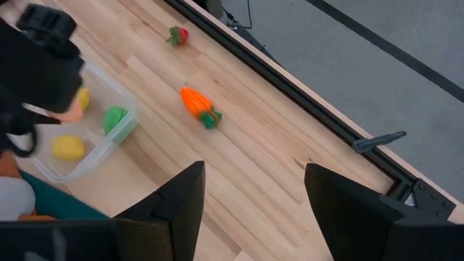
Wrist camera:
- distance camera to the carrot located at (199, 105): 0.40 meters
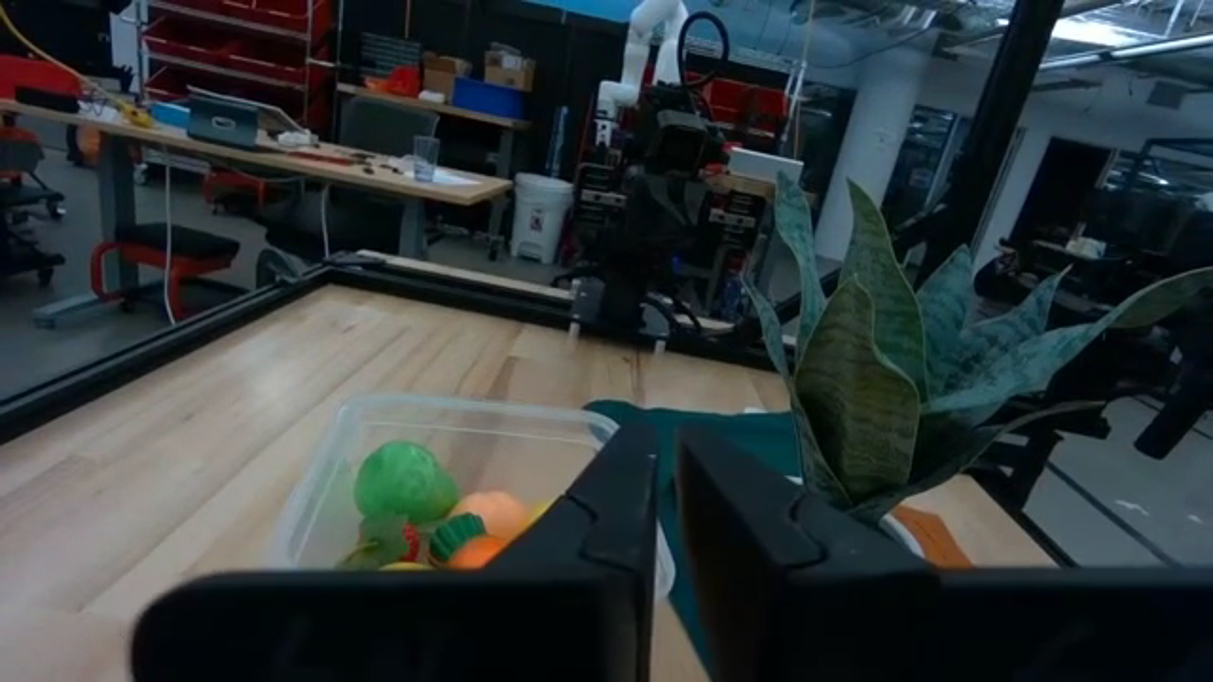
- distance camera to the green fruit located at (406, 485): 0.34 meters
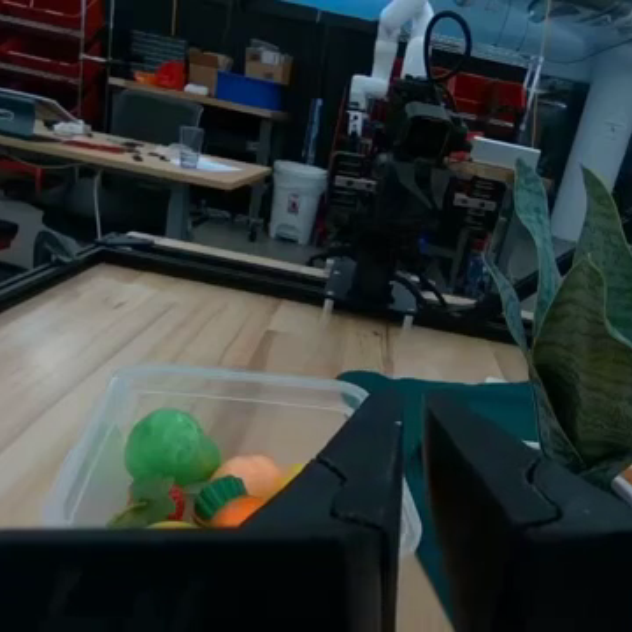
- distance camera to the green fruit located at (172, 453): 0.34 meters
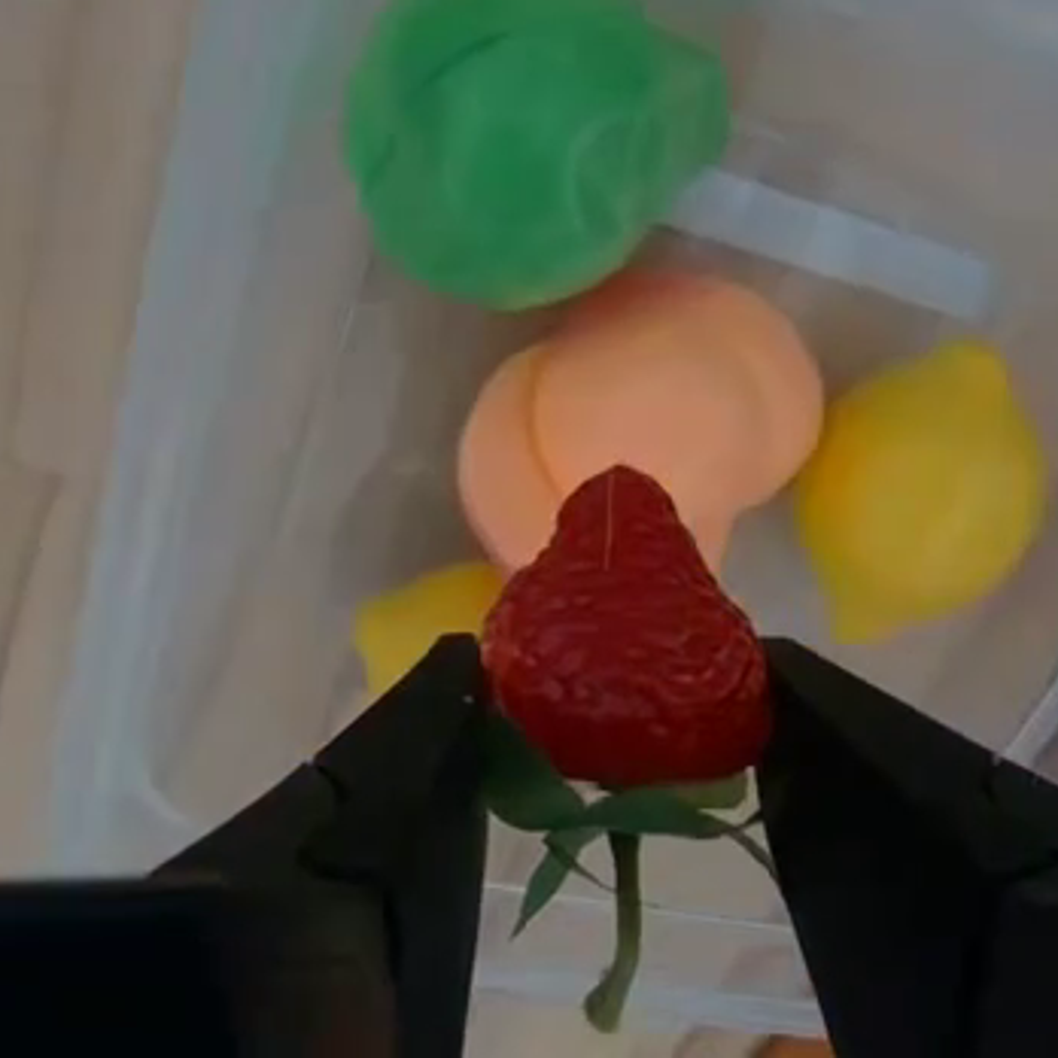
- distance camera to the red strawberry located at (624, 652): 0.09 meters
